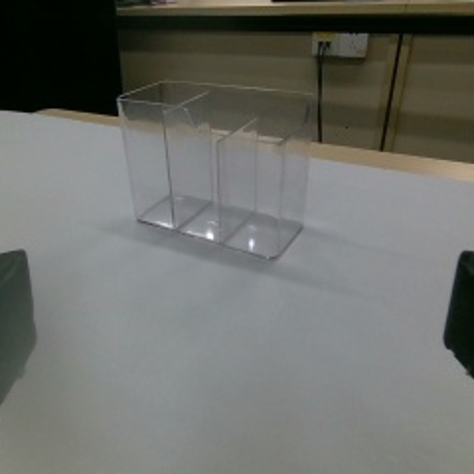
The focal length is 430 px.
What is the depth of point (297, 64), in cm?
145.7
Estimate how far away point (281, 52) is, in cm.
146.4
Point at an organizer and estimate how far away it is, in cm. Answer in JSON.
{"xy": [212, 168], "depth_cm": 28.5}
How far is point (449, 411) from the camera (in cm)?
19.2
